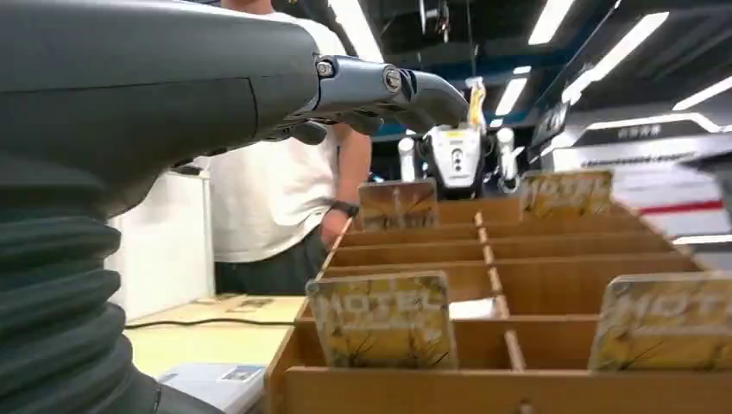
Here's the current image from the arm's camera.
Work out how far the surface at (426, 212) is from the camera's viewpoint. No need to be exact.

Looks like 10 in.

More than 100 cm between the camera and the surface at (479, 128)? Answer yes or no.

yes

